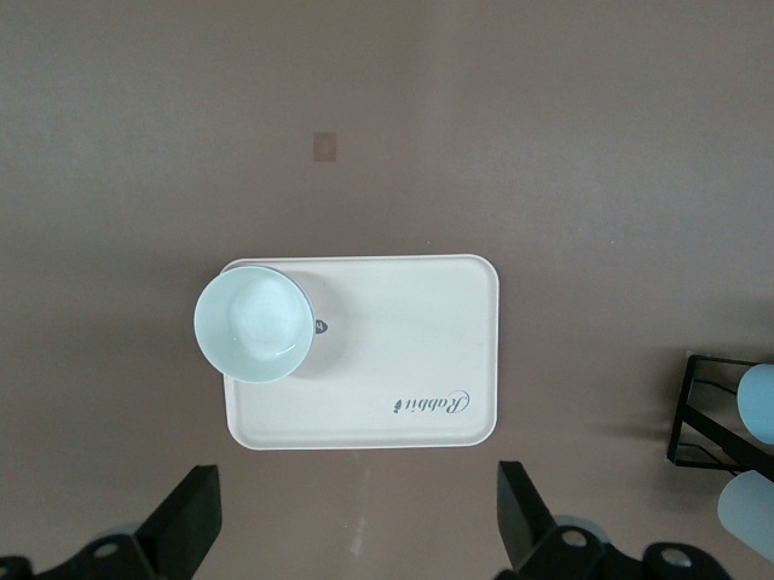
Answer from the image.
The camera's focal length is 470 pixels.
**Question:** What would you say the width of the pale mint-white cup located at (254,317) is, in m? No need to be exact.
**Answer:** 0.12 m

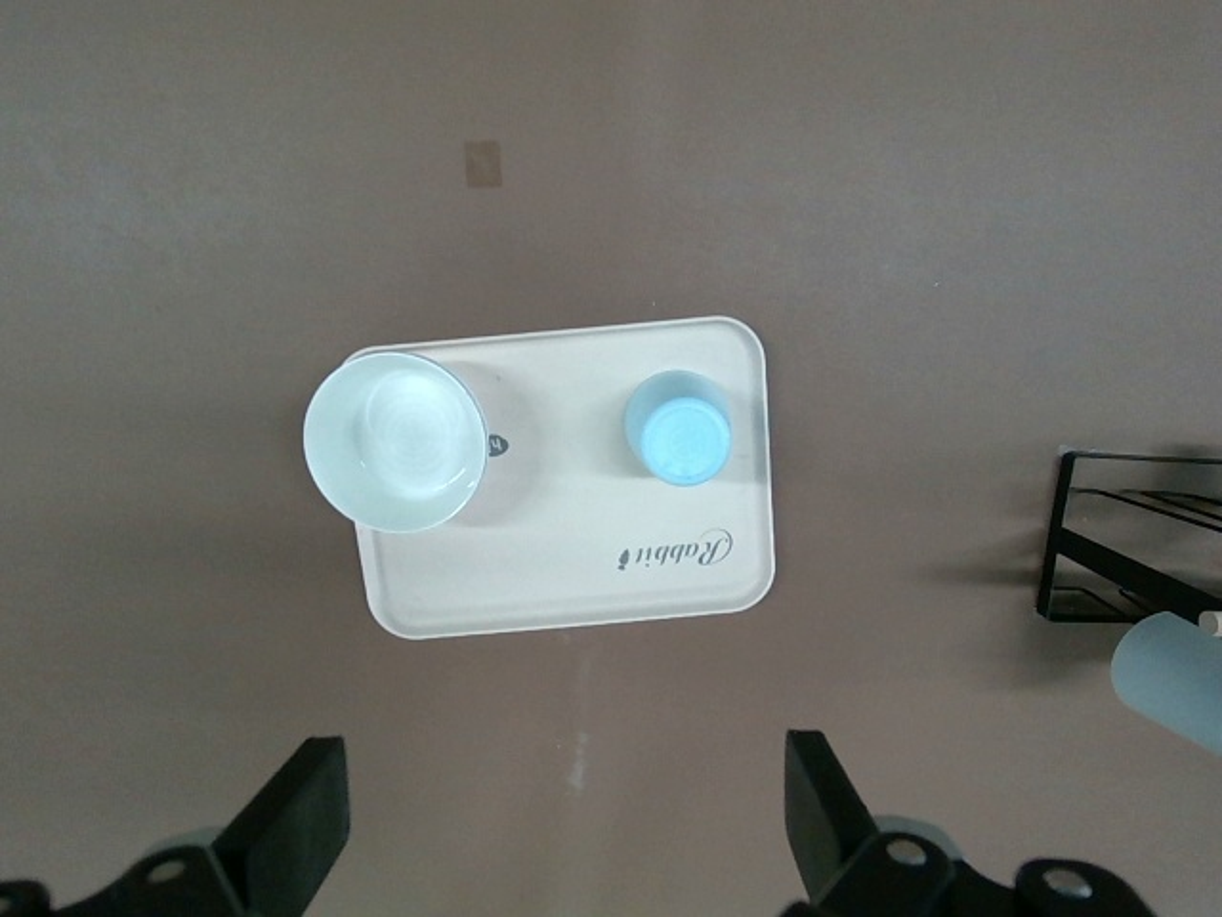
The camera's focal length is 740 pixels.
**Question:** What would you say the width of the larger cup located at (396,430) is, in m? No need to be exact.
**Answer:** 0.12 m

